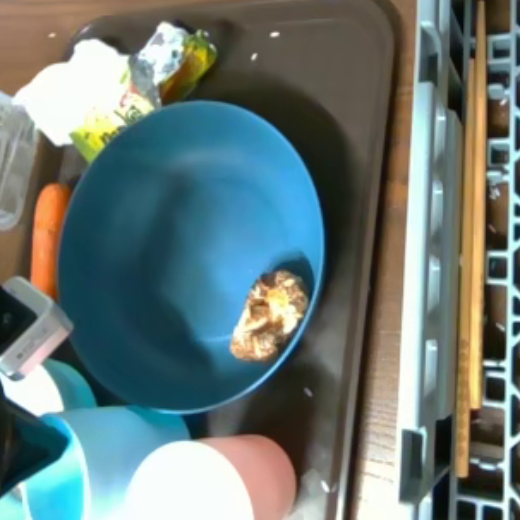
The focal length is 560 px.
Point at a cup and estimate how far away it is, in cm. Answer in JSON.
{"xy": [232, 477], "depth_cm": 27.9}
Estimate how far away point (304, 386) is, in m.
0.360
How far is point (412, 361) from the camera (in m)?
0.248
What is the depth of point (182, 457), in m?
0.291
